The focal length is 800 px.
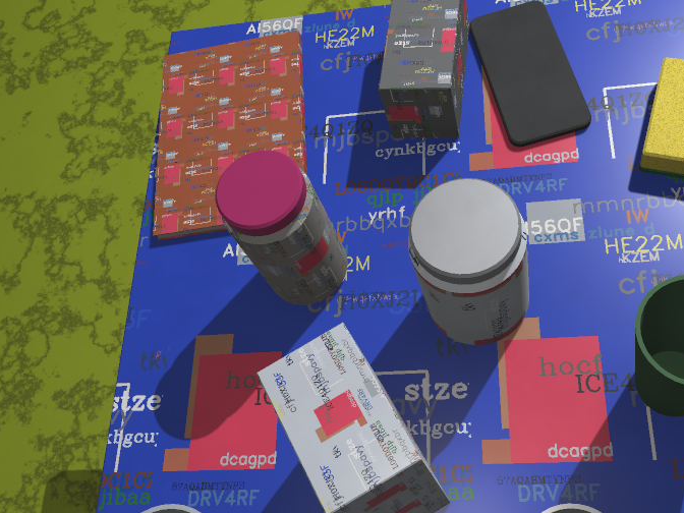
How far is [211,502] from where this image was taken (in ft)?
2.059

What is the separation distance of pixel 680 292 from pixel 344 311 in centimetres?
27.0

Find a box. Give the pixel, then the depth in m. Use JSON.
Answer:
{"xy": [424, 67], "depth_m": 0.670}

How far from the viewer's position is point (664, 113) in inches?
25.67

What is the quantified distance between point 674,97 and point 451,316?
0.902 ft

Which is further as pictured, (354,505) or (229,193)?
(229,193)

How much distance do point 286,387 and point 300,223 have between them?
137 mm

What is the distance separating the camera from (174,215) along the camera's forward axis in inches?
29.13

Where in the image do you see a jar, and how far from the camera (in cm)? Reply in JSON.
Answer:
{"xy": [282, 226], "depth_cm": 56.5}

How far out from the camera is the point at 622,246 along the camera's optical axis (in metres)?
0.641

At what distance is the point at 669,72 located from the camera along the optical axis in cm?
66.7

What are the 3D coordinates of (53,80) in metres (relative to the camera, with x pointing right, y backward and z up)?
(-0.647, -1.816, 0.394)

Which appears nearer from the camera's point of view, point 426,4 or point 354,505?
point 354,505

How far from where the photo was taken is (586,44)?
0.733m

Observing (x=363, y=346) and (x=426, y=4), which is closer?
(x=363, y=346)

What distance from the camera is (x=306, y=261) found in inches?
24.11

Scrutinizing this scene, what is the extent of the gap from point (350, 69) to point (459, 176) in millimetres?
167

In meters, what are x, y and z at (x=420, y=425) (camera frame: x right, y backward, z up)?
(0.061, -0.616, -0.131)

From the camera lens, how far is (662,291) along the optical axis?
508mm
